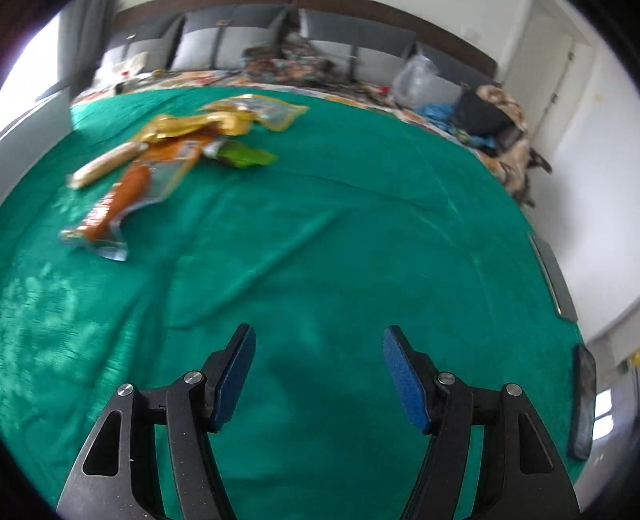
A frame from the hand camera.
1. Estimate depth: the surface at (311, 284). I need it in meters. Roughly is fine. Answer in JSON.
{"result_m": 0.13}
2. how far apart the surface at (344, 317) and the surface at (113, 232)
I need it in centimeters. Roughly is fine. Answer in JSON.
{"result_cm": 15}
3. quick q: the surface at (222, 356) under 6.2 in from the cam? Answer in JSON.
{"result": true}
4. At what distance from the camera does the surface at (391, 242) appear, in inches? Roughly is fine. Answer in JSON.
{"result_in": 6}
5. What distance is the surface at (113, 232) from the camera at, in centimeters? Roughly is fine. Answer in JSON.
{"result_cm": 12}
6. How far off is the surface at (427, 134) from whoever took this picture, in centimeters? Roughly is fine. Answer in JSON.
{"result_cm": 38}
